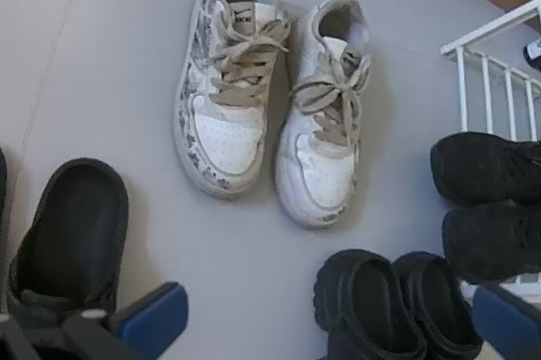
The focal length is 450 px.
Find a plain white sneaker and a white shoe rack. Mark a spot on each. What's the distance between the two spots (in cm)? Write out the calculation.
Plain white sneaker: at (318, 153), depth ≈ 50.9 cm
White shoe rack: at (519, 85), depth ≈ 82.6 cm
Offset across the image ≈ 42.5 cm
Depth offset = 82.6 - 50.9 = 31.7 cm
Straight-line distance = √(offset across the image² + depth offset²) = √(42.5² + 31.7²) = 53.0 cm
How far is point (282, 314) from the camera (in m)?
0.515
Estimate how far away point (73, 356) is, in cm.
8.0
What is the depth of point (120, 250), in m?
0.417
